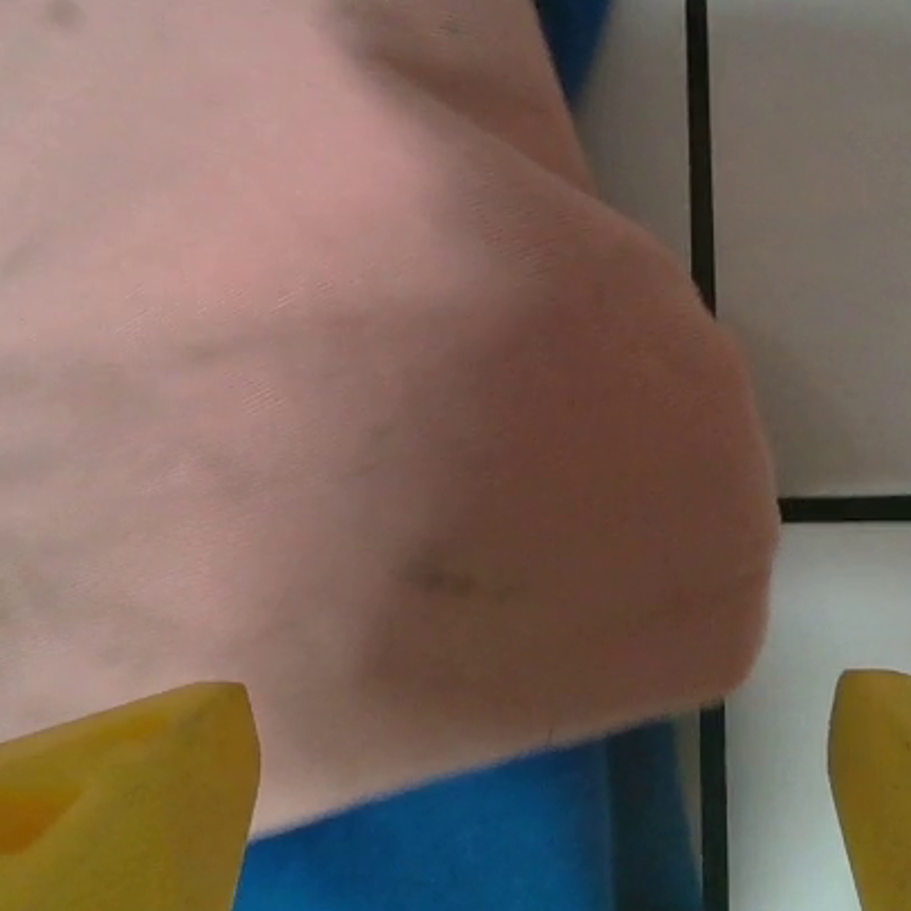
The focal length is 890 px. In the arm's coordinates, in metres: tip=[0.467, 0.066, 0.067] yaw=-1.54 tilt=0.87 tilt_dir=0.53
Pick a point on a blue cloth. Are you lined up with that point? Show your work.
Blue cloth: at (557, 838)
Where the gripper would land if lowered straight down: (588, 716)
Gap right in the image ≈ -0.013 m
Gap up in the image ≈ -0.017 m
Image right, in the arm's axes = (cos(yaw), sin(yaw)) = (cos(-1.54), sin(-1.54)) = (0.031, -1.000)
Image up, in the arm's axes = (-sin(yaw), cos(yaw)) = (1.000, 0.031)
Move = gap right × image right + gap up × image up = -0.013 × (0.031, -1.000) + (-0.017) × (1.000, 0.031) = (-0.017, 0.012) m
Goal = tip + move = (0.467, 0.066) + (-0.017, 0.012) = (0.450, 0.078) m
Distance to move = √((-0.017)² + 0.012²) = 0.021 m
Lined up (within 0.02 m)? 0.021 ≥ 0.02, so no
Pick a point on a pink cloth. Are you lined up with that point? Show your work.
Pink cloth: at (243, 348)
Where the gripper would land if lowered straight down: (588, 716)
Gap right in the image ≈ -0.041 m
Gap up in the image ≈ 0.047 m
Image right, in the arm's axes = (cos(yaw), sin(yaw)) = (cos(-1.54), sin(-1.54)) = (0.031, -1.000)
Image up, in the arm's axes = (-sin(yaw), cos(yaw)) = (1.000, 0.031)
Move = gap right × image right + gap up × image up = -0.041 × (0.031, -1.000) + 0.047 × (1.000, 0.031) = (0.046, 0.042) m
Goal = tip + move = (0.467, 0.066) + (0.046, 0.042) = (0.513, 0.108) m
Distance to move = √(0.046² + 0.042²) = 0.062 m
Lined up (within 0.02 m)? 0.062 ≥ 0.02, so no
